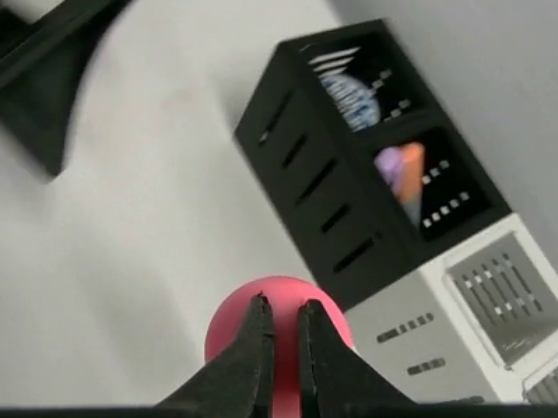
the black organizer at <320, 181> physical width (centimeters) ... 16
